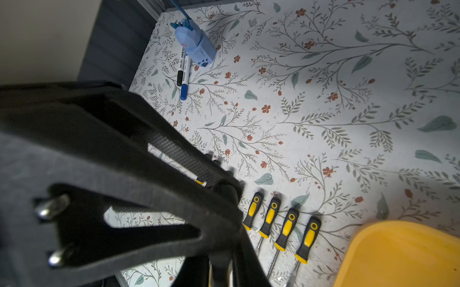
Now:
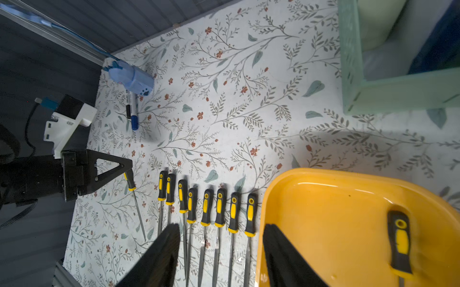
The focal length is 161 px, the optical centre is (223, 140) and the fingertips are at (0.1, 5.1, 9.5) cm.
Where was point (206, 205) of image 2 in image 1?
[254, 208]
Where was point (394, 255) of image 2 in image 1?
out of view
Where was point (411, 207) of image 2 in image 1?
out of view
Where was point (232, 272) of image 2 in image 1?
out of view
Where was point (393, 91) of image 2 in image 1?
out of view
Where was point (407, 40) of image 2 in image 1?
out of view
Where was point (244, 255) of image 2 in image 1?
[286, 277]
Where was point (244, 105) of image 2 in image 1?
[328, 114]
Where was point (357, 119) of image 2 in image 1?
out of view
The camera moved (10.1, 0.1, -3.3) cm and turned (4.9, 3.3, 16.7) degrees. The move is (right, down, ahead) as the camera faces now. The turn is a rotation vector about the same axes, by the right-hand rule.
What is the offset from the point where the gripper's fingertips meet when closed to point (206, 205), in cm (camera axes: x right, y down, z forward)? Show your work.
Same point in image 1: (254, 208)
Lens distortion: small
Corrected for the turn = (254, 208) rotated by (-4.9, -3.3, -16.7) degrees = (266, 213)
Shift in x = 266 - 206 = 60 px
Pixels from centre = 266 - 223 = 43 px
Depth = (focal length * move right - pixels from centre * move ahead) / shift = (161 * 10.1 - 43 * (-3.3)) / 60 = (1626.1 - (-141.9)) / 60 = 1768 / 60 = 29.5 cm
Right of the camera ~ -3.0 cm
Down from the camera ~ 11.0 cm
Offset = (right, down, depth) - fingertips = (-3.0, 11.0, 29.5) - (0.1, 5.1, 9.5) = (-3.1, 5.9, 20.0) cm
Is that point where the fingertips would close? no
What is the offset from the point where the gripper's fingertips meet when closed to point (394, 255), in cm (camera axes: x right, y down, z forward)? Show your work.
Same point in image 1: out of view, so can't triangulate
Depth by eye ~ 17.8 cm
Right of the camera ~ 19.0 cm
Down from the camera ~ 11.9 cm
Offset = (right, down, depth) - fingertips = (19.0, 11.9, 17.8) - (0.1, 5.1, 9.5) = (18.9, 6.8, 8.3) cm
Is that point where the fingertips would close? no
